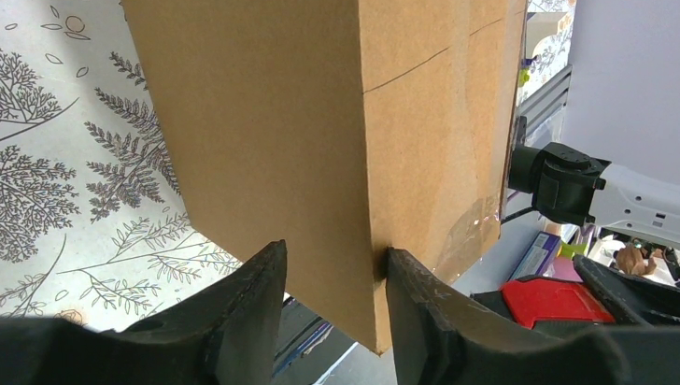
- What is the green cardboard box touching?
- The cardboard box is brown, not green; it's touching the black gripper.
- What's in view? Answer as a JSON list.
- ["brown cardboard box", "black gripper fingers", "white surface with black plant drawings", "black and white mechanical device", "red and black object", "assorted background clutter"]
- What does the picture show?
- A black gripper is at the edge of a brown cardboard box, beside a white surface patterned with leafy plant drawings and a black and white mechanical device.
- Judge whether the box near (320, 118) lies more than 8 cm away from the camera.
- yes
